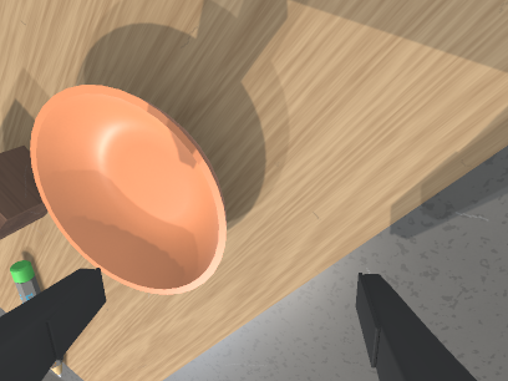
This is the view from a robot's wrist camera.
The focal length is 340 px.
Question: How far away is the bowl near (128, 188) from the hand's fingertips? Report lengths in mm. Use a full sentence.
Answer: The separation between the fingertips and the bowl near (128, 188) measures 74 millimeters.

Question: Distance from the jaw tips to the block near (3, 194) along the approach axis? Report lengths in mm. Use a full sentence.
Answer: Projected onto the approach axis, the distance from the fingertips to the block near (3, 194) comes to 43 millimeters.

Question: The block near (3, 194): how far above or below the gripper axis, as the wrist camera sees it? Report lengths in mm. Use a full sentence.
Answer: For the arm to point straight at the block near (3, 194), its up/down shift in the gripper's own frame is 17 millimeters up.

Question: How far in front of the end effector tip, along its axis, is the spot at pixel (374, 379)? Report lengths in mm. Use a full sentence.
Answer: To be level with the spot at pixel (374, 379), the gripper must still advance 26 millimeters.

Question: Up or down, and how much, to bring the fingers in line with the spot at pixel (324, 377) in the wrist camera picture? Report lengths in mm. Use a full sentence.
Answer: The up/down offset of the spot at pixel (324, 377) from the tool axis, in the gripper's own frame, is 78 millimeters down.

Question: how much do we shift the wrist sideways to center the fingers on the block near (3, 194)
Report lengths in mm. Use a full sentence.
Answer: Lining my fingers up with the block near (3, 194) takes a sideways move of 111 millimeters to the left.

